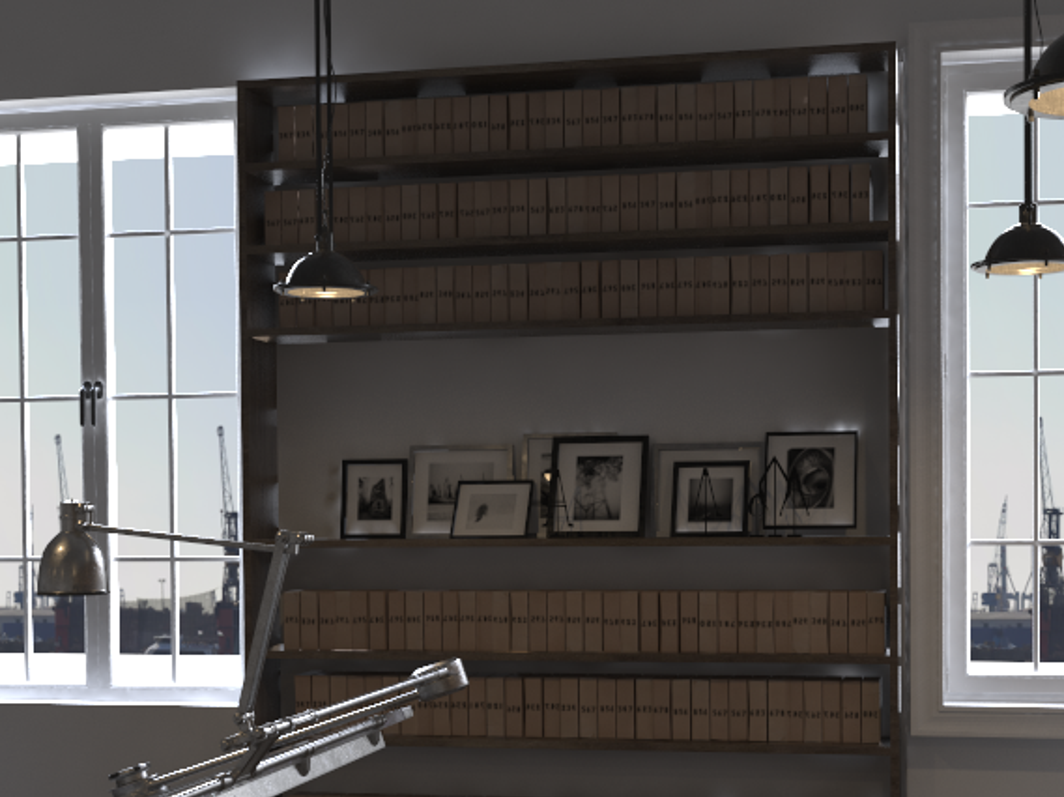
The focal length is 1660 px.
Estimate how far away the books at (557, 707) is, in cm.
629.4
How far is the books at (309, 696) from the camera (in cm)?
647.0
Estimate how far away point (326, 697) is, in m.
6.42
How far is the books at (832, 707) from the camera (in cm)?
610.1
